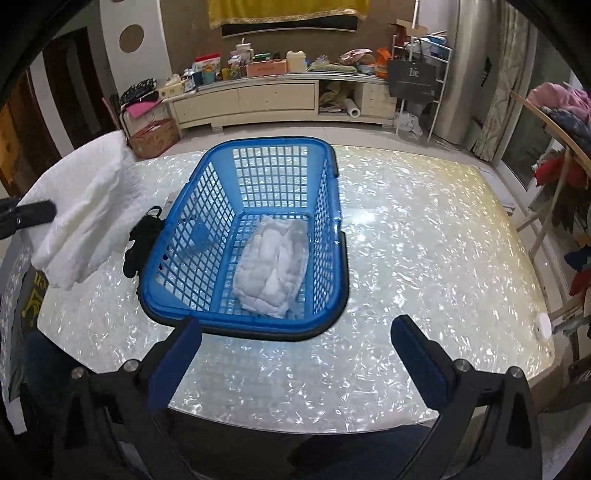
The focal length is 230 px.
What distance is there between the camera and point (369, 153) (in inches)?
20.11

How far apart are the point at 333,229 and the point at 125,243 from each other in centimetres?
42.6

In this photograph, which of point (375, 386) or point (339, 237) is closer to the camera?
point (339, 237)

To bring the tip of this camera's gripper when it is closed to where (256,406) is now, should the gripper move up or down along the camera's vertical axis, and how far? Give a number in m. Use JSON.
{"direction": "down", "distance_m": 0.147}

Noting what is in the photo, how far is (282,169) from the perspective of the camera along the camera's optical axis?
0.33 metres

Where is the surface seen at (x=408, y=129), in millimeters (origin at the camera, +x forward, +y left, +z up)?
(1466, -894, 982)

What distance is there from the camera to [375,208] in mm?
396

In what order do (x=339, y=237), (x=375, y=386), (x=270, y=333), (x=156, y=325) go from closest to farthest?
(x=270, y=333) → (x=339, y=237) → (x=375, y=386) → (x=156, y=325)

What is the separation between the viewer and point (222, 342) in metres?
0.27

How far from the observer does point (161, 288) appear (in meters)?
0.19

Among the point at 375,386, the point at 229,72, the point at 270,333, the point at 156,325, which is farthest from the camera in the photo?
the point at 229,72

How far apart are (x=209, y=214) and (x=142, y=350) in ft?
0.75

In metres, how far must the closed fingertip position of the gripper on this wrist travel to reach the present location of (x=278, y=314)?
0.15

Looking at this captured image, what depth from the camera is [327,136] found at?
1404 mm

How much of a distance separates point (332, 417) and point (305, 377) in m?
0.06

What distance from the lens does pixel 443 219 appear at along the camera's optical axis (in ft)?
1.25

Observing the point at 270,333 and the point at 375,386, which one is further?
the point at 375,386

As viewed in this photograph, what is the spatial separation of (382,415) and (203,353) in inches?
9.47

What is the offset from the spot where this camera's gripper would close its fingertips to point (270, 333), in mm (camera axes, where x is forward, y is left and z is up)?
(20, 20, -20)

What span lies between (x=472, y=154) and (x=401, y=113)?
74.8 cm

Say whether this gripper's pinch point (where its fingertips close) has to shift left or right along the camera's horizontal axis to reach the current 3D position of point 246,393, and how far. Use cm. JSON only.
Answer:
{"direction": "left", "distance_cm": 6.2}

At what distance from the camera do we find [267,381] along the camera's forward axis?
0.24 meters

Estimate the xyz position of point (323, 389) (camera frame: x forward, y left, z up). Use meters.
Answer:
(0.232, -0.031, -0.163)

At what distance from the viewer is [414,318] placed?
0.903 ft

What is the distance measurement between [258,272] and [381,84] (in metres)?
1.66

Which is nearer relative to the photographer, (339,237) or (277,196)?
(339,237)

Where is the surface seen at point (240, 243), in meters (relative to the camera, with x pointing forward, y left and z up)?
(0.355, 0.091, 0.013)
